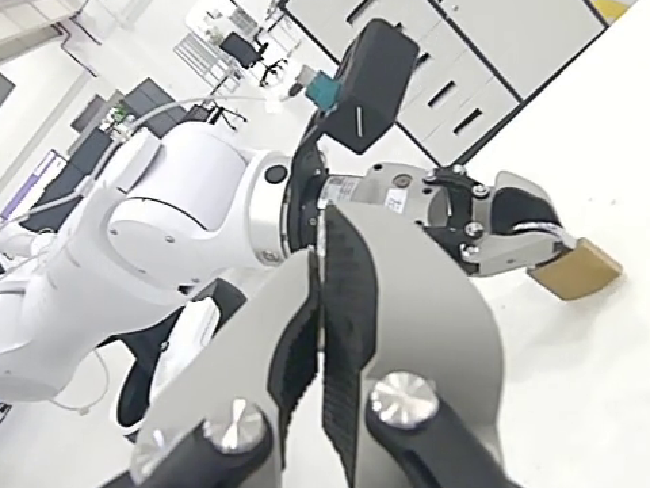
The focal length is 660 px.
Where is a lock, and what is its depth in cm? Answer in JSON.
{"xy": [587, 269], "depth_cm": 37.5}
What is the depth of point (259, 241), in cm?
41.2
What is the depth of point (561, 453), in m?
0.329
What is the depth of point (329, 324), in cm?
11.6
